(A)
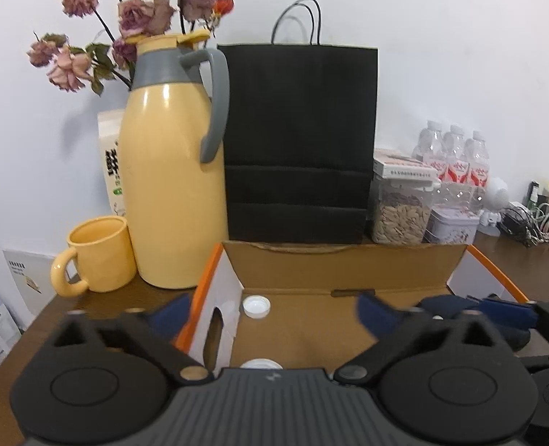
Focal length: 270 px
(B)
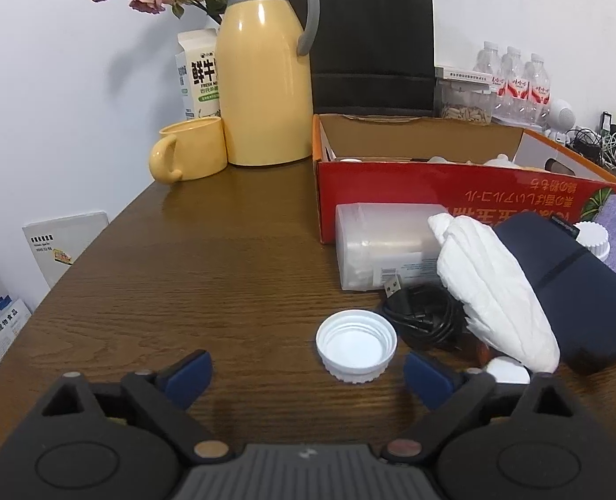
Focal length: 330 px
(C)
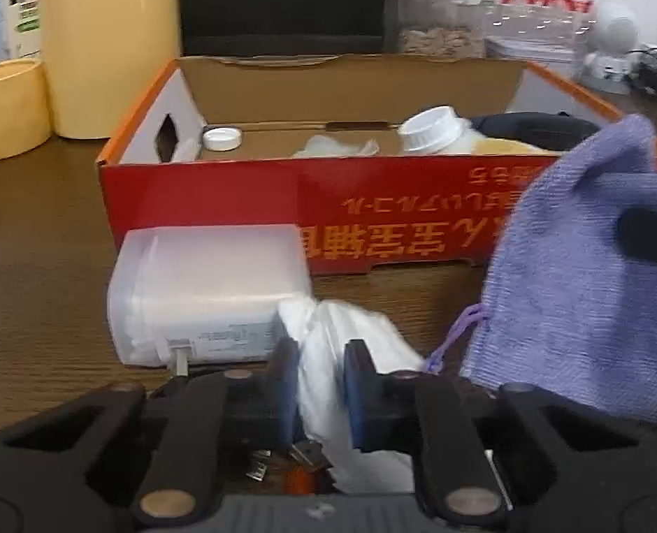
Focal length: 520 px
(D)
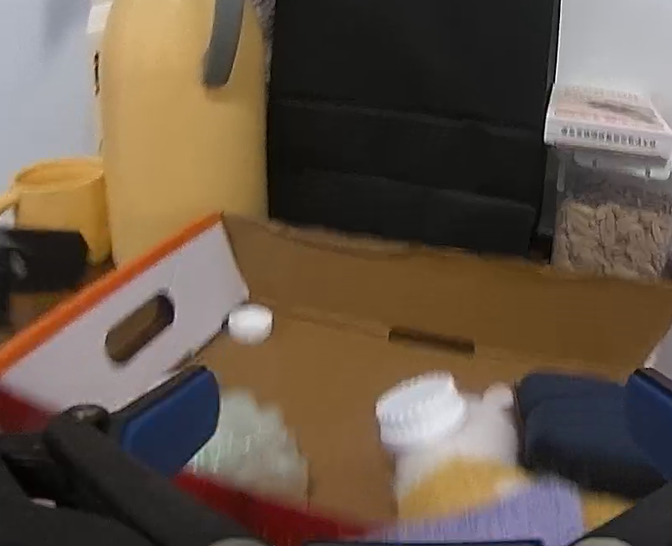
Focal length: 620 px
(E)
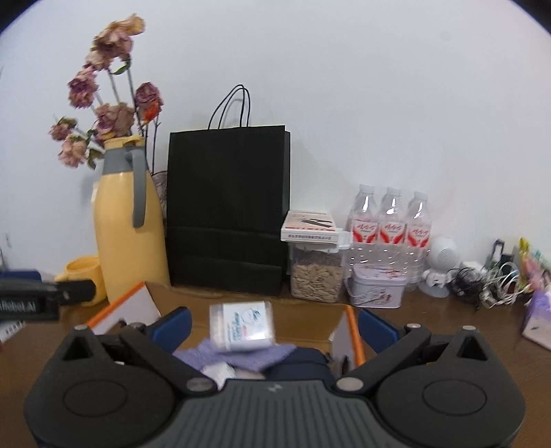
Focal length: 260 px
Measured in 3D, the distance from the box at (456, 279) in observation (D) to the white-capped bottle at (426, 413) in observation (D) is 14.8 cm.
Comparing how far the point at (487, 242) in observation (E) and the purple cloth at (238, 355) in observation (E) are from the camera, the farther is the point at (487, 242) in observation (E).
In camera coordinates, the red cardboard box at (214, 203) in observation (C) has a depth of 23.8 cm.
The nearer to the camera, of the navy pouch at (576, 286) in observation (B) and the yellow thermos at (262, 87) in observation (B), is the navy pouch.
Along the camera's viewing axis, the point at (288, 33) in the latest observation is 43.6 cm out.
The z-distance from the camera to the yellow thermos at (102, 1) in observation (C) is 37.0 cm.
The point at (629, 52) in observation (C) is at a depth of 62.6 cm.
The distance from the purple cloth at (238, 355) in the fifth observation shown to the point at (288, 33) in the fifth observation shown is 64.9 cm.
